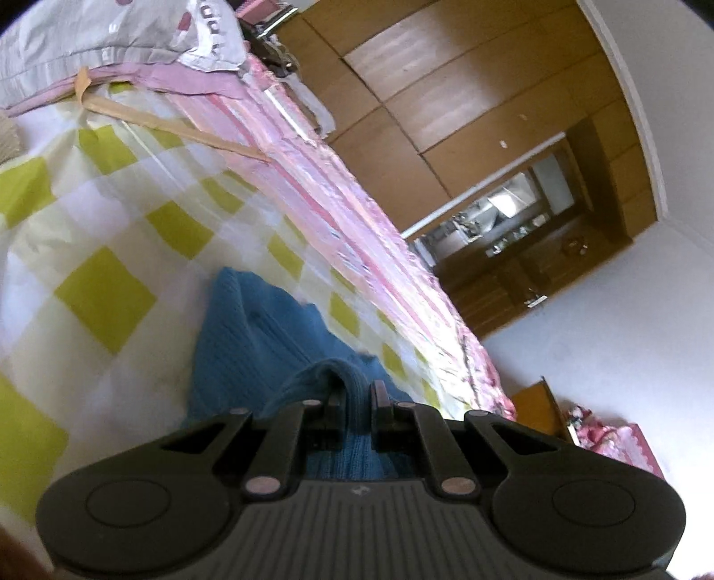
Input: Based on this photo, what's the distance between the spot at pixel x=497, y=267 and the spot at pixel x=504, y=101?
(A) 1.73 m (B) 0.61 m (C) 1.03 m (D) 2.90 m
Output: A
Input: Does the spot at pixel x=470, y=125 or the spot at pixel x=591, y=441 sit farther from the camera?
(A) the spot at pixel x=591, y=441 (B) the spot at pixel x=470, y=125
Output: B
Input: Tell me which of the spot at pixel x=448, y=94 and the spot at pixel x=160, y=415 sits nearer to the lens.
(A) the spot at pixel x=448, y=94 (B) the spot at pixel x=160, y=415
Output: B
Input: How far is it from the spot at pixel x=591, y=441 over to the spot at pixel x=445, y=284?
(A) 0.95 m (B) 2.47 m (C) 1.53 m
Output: B
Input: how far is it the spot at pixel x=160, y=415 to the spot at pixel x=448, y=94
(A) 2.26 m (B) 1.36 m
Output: A
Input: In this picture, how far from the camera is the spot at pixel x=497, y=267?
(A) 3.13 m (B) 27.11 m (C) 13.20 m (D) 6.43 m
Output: A
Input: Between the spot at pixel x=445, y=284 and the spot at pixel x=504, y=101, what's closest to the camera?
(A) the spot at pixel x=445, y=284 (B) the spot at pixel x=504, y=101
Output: B
